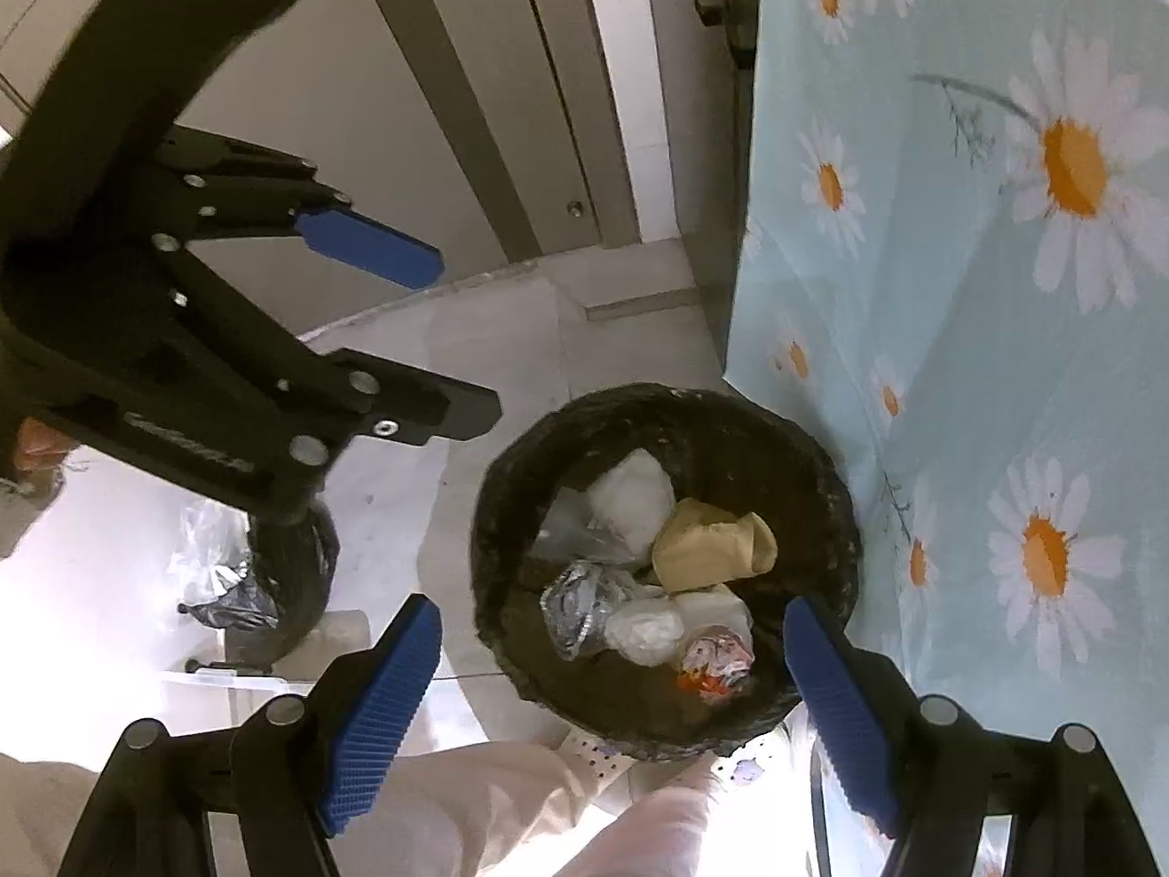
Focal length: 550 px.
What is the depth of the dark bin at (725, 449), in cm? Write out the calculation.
True size ≈ 23.5 cm
Edge pixels: (570, 721), (746, 401)
Size in the image = sqrt((746 - 570)^2 + (721 - 401)^2) = 365 px
Distance from the camera = focal length * true size / size in the image = 550 * 23.5 / 365 = 35.4 cm
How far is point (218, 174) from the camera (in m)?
0.117
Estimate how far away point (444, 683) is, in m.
0.858
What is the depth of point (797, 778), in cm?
69.5
